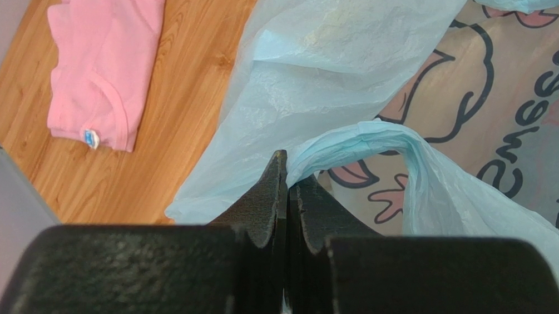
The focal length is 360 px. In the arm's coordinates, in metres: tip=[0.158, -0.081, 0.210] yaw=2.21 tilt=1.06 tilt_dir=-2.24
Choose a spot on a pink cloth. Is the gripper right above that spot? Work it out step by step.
Pink cloth: at (107, 17)
Spot straight below the gripper: (385, 164)
Offset right in the image ≈ -0.360 m
Offset up in the image ≈ 0.194 m
Image right, in the arm's axes = (cos(yaw), sin(yaw)) = (cos(2.21), sin(2.21)) = (-0.597, 0.803)
Image up, in the arm's axes = (-sin(yaw), cos(yaw)) = (-0.803, -0.597)
Move = offset right * image right + offset up * image up = -0.360 * (-0.597, 0.803) + 0.194 * (-0.803, -0.597) = (0.059, -0.405) m
Target = tip + move = (0.158, -0.081) + (0.059, -0.405) = (0.217, -0.486) m
Length of the move = sqrt(0.059^2 + (-0.405)^2) = 0.409 m
Lined up (within 0.02 m)? 0.409 >= 0.02, so no
